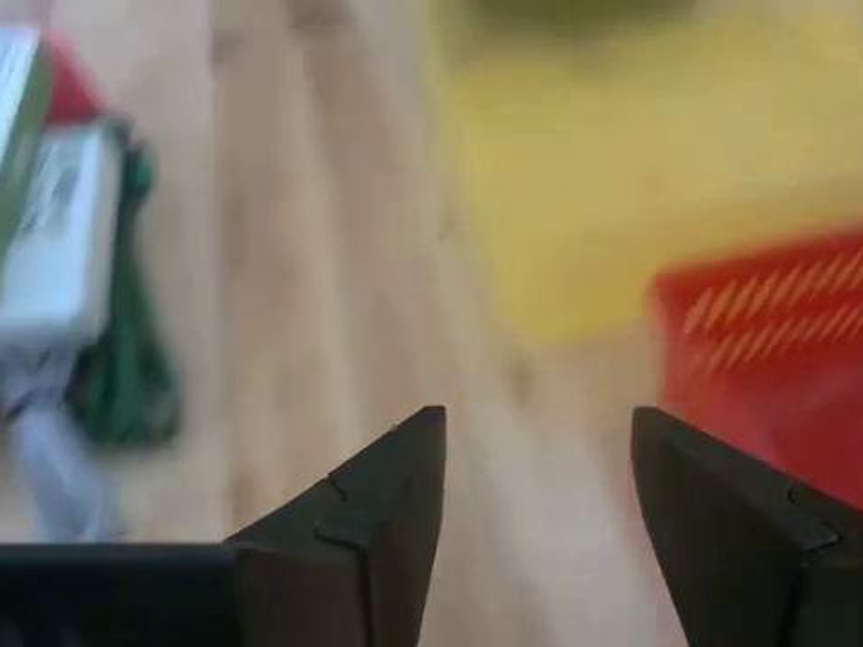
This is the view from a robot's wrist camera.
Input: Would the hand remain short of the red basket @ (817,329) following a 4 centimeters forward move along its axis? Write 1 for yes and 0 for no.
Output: 1
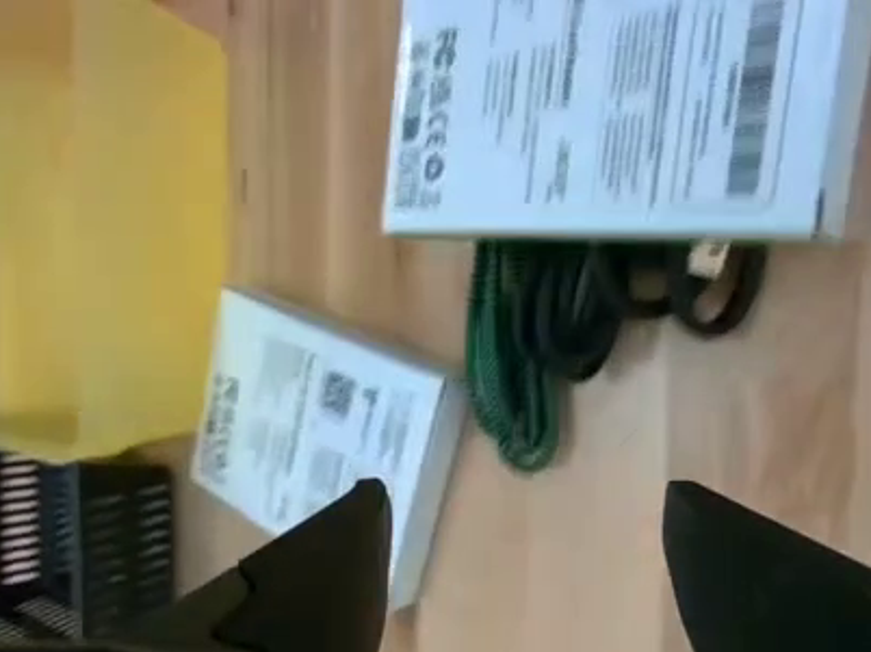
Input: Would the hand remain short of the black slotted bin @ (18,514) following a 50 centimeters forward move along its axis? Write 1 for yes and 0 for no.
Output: 0
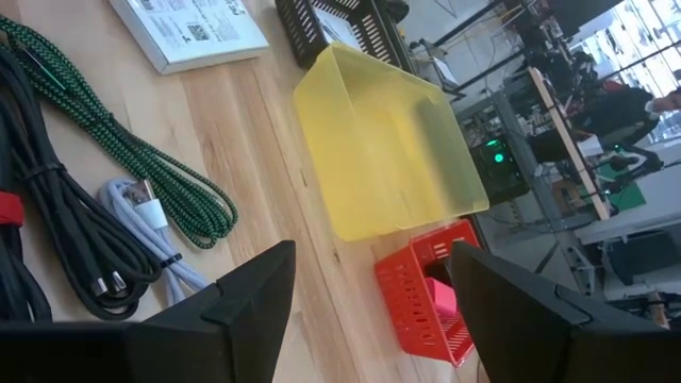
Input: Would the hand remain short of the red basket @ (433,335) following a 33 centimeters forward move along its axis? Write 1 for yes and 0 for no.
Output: 0
